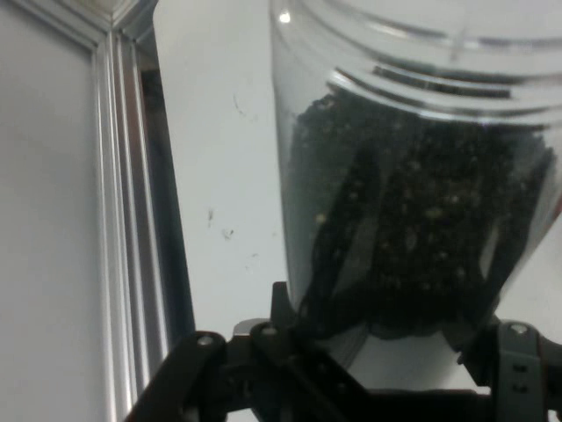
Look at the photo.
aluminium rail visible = true
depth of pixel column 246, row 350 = 13 centimetres
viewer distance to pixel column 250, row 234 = 48 centimetres
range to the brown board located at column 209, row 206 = no brown board in this image
